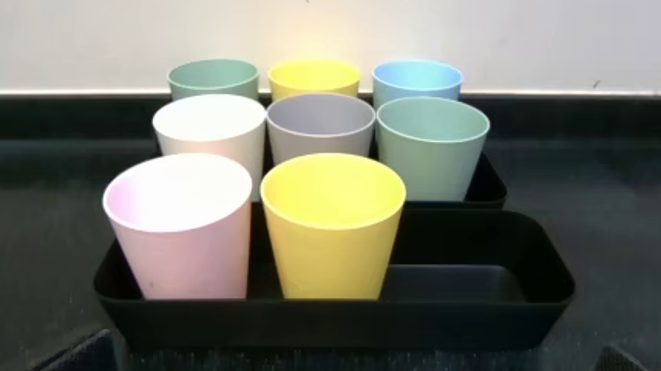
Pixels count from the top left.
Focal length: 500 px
To put the pink cup seen at 175,201 where the tray seen at 481,285 is, should it go right or left in the photo?
Answer:
right
Keeping the pink cup seen at 175,201 where it is, which way must the yellow cup seen at 332,194 be moved to reach it, right or left?
Answer:
left
Vertical direction only, in the image: which way is the yellow cup seen at 332,194 from the tray seen at 481,285, up or down?
Answer:
up
